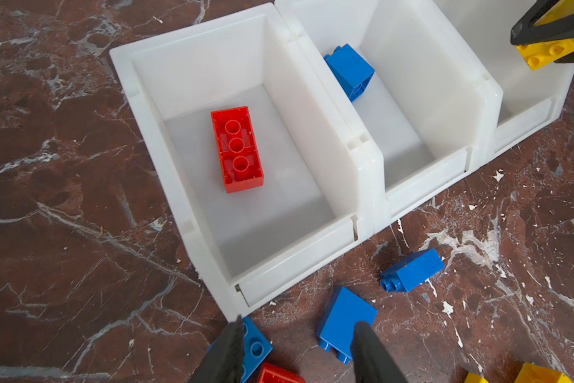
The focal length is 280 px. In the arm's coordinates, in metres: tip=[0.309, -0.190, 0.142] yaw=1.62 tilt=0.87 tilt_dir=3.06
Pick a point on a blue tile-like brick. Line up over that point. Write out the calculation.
Blue tile-like brick: at (347, 318)
Spot straight below the gripper: (269, 318)
Offset right in the image ≈ 0.057 m
Offset up in the image ≈ -0.001 m
Image right, in the arm's axes = (cos(yaw), sin(yaw)) = (cos(1.62), sin(1.62)) = (-0.049, 0.999)
Image up, in the arm's axes = (-sin(yaw), cos(yaw)) = (-0.999, -0.049)
Move = offset right × image right + offset up × image up = 0.057 × (-0.049, 0.999) + (-0.001) × (-0.999, -0.049) = (-0.002, 0.057) m
New position = tip + move = (0.309, -0.190) + (-0.002, 0.057) = (0.307, -0.133) m
Length of the move = √((-0.002)² + 0.057²) = 0.057 m
Lined up before moving (within 0.02 m)? 0.057 ≥ 0.02, so no
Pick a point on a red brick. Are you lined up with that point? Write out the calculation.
Red brick: at (237, 149)
Spot straight below the gripper: (269, 318)
Offset right in the image ≈ -0.033 m
Offset up in the image ≈ 0.124 m
Image right, in the arm's axes = (cos(yaw), sin(yaw)) = (cos(1.62), sin(1.62)) = (-0.049, 0.999)
Image up, in the arm's axes = (-sin(yaw), cos(yaw)) = (-0.999, -0.049)
Move = offset right × image right + offset up × image up = -0.033 × (-0.049, 0.999) + 0.124 × (-0.999, -0.049) = (-0.122, -0.039) m
New position = tip + move = (0.309, -0.190) + (-0.122, -0.039) = (0.187, -0.229) m
Length of the move = √((-0.122)² + (-0.039)²) = 0.128 m
Lined up (within 0.02 m)? 0.128 ≥ 0.02, so no
